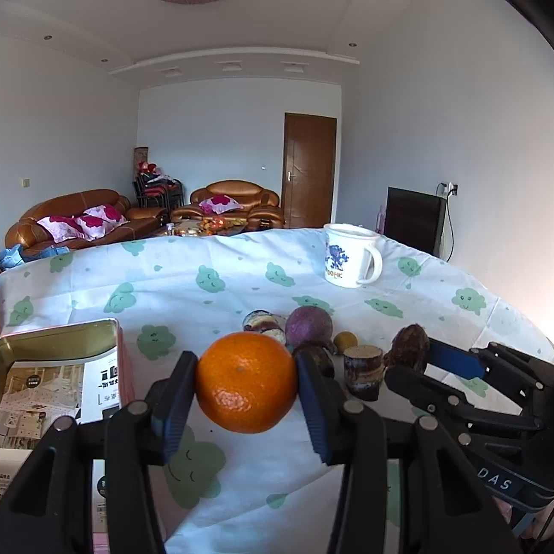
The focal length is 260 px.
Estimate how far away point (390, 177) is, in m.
2.14
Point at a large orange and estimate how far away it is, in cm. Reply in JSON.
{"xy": [247, 385], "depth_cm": 9.7}
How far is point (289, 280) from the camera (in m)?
0.45
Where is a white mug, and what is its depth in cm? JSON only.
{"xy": [351, 247], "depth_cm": 39.4}
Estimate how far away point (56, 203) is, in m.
2.14
